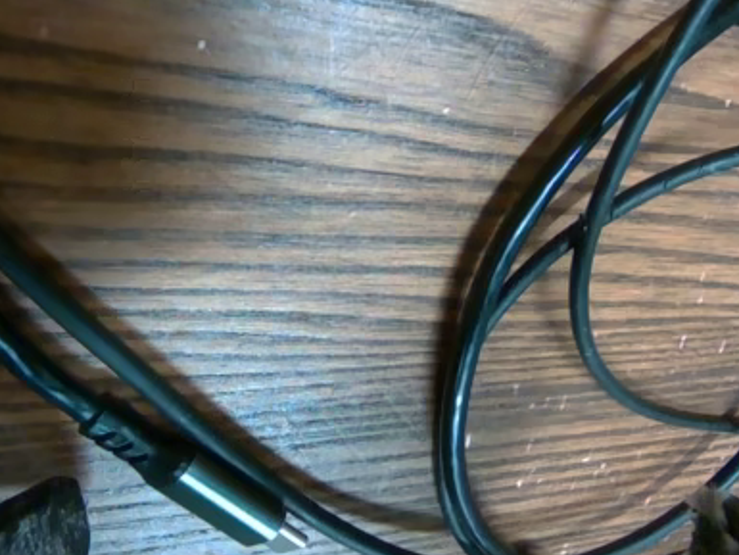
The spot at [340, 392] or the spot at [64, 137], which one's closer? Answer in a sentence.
Of the spot at [64, 137] and the spot at [340, 392], the one in front from the camera's view is the spot at [64, 137].
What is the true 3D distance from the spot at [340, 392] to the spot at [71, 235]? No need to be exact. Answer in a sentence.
The straight-line distance between the spot at [340, 392] and the spot at [71, 235] is 2 inches.
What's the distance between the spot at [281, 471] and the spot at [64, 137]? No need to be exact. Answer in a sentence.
The estimated distance from the spot at [64, 137] to the spot at [281, 471] is 3 inches.
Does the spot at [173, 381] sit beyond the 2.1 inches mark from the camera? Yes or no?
yes
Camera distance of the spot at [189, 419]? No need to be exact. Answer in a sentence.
The range from the camera to the spot at [189, 419] is 4 inches.
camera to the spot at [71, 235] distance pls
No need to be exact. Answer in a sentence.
The spot at [71, 235] lies at roughly 4 inches from the camera.
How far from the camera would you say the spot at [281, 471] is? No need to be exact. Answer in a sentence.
Relative to the camera, the spot at [281, 471] sits at a depth of 5 inches.
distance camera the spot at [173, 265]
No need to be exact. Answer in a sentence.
The range from the camera to the spot at [173, 265] is 4 inches.
